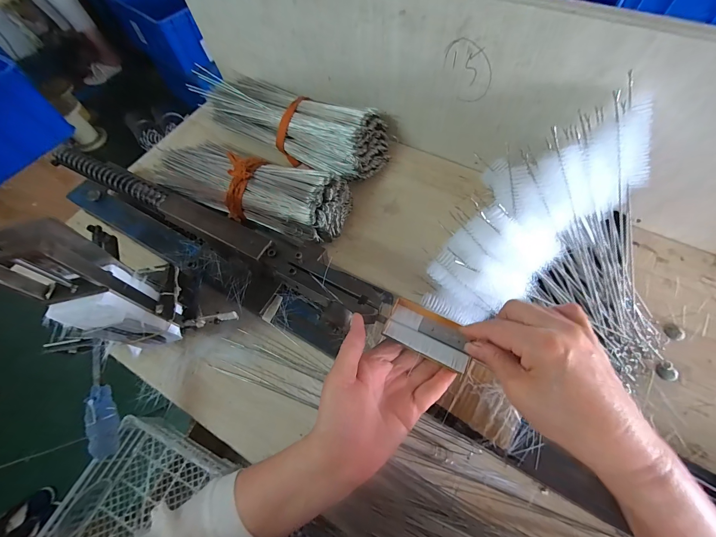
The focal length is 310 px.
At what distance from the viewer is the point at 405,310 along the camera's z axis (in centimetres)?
32.1

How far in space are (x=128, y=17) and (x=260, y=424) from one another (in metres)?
2.408

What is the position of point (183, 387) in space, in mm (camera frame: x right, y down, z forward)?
(-252, 172, 445)

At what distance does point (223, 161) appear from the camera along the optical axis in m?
0.573

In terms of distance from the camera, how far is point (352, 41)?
0.516 meters

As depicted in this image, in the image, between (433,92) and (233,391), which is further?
(433,92)

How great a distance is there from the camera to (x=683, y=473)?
0.602 feet

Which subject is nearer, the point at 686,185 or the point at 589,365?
the point at 589,365

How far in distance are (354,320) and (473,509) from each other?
11.25 inches

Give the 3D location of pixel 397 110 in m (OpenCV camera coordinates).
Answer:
(0.074, -0.297, 0.581)

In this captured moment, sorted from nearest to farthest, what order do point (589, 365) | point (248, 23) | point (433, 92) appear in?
1. point (589, 365)
2. point (433, 92)
3. point (248, 23)

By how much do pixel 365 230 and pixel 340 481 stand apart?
39.5cm

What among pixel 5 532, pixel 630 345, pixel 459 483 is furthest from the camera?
pixel 5 532

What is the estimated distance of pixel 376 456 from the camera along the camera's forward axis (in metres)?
0.256

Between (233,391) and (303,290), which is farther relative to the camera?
(233,391)

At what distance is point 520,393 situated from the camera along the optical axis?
0.214 metres

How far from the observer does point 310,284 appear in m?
0.323

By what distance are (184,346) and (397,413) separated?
0.360 metres

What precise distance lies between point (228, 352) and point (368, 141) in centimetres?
43.0

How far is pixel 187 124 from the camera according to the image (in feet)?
2.292

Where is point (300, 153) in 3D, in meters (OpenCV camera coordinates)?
(-0.112, -0.226, 0.606)

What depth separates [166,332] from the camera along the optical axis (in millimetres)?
376

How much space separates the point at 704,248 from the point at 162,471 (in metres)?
1.200
